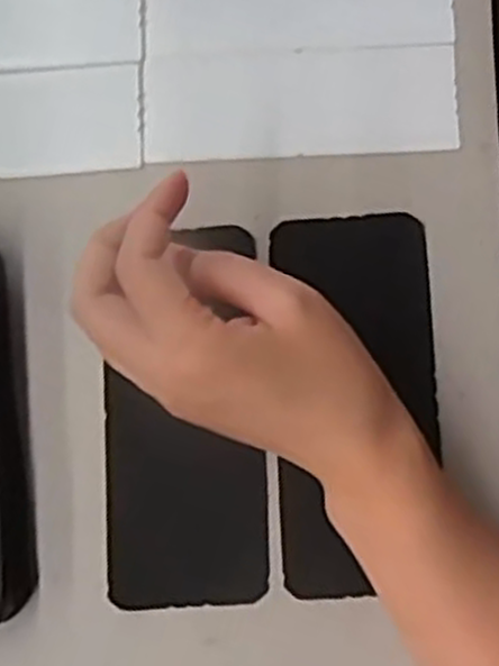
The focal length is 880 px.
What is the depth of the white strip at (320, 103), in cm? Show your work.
Edges: (144, 111), (457, 99)
Real span ~ 15.0 cm
Span in pixels = sqrt((457 - 144)**2 + (111 - 99)**2) = 313 px
Depth = focal length * real span / span in pixels = 880 * 15.0 / 313 = 42.2 cm
